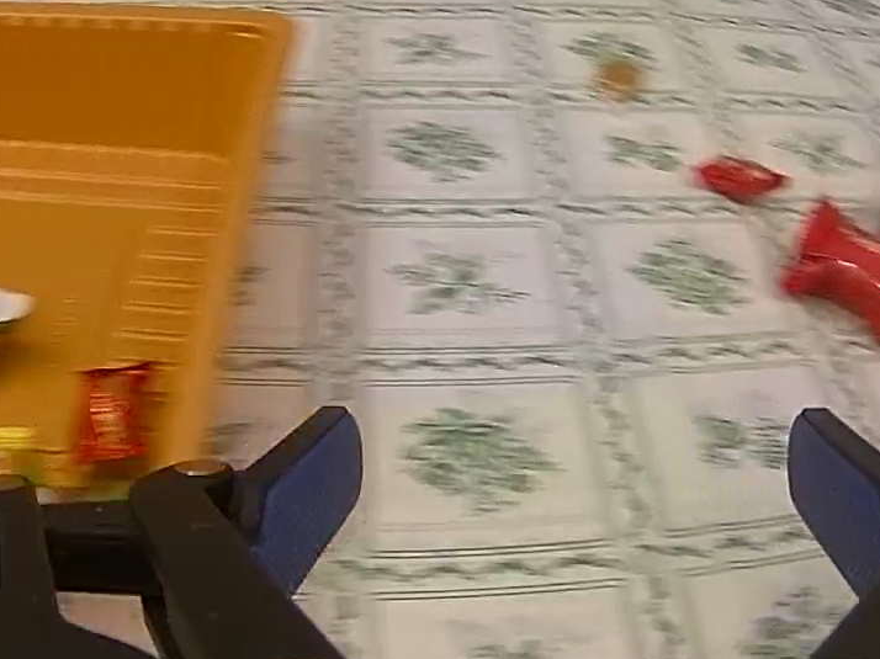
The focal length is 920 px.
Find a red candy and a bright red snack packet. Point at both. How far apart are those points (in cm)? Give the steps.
Red candy: at (838, 262), depth ≈ 39.1 cm
Bright red snack packet: at (736, 180), depth ≈ 44.7 cm
Gap in the image plane ≈ 5.2 cm
Depth gap = 44.7 − 39.1 = 5.6 cm
Distance = √(gap in the image plane² + depth gap²) = √(5.2² + 5.6²) = 7.6 cm
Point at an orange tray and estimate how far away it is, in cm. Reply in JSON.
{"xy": [72, 158], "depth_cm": 39.6}
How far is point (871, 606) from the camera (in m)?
0.071
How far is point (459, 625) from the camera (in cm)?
26.8
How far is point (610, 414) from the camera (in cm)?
34.3
